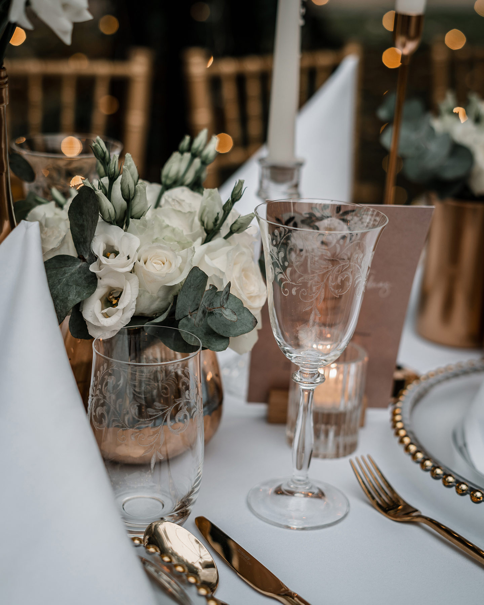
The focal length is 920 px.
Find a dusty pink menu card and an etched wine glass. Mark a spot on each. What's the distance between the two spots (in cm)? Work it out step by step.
Dusty pink menu card: pixel (371, 313), depth ≈ 68.0 cm
Etched wine glass: pixel (311, 329), depth ≈ 55.8 cm
Offset across the image ≈ 5.5 cm
Depth offset = 68.0 − 55.8 = 12.2 cm
Distance = √(offset across the image² + depth offset²) = √(5.5² + 12.2²) = 13.4 cm
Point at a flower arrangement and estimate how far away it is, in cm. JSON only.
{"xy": [154, 253], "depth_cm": 54.3}
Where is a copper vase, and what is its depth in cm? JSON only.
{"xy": [207, 378], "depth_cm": 60.9}
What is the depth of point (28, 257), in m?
0.520
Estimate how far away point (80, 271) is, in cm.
54.7
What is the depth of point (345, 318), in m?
0.564
